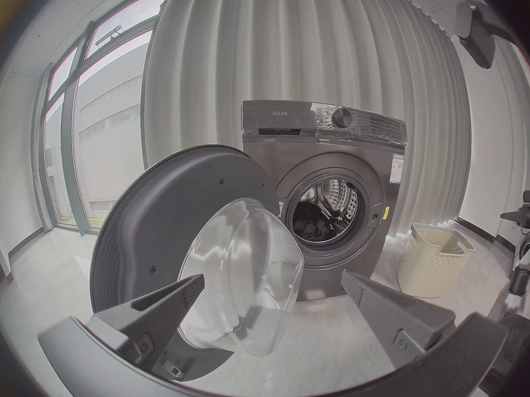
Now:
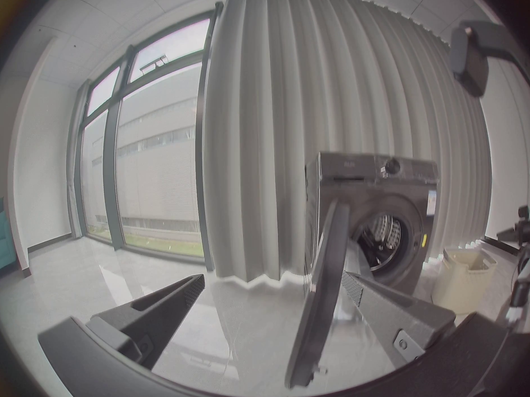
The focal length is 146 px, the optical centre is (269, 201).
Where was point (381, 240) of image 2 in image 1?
[339, 210]
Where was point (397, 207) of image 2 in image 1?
[350, 170]
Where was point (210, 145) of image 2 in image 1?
[151, 112]
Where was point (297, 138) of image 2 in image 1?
[244, 97]
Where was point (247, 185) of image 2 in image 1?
hidden
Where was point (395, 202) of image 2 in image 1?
[347, 164]
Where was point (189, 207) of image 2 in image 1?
hidden
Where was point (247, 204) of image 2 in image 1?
hidden
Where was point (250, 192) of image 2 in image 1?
hidden
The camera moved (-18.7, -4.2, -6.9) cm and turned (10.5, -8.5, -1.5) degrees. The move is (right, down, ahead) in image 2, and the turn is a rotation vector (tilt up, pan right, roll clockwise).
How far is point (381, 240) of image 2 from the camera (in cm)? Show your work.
Same point in image 1: (339, 210)
Lens distortion: too large to triangulate
Depth ~ 78.6 cm
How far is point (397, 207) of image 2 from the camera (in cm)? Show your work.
Same point in image 1: (350, 170)
Lens distortion: too large to triangulate
Depth ~ 46.8 cm
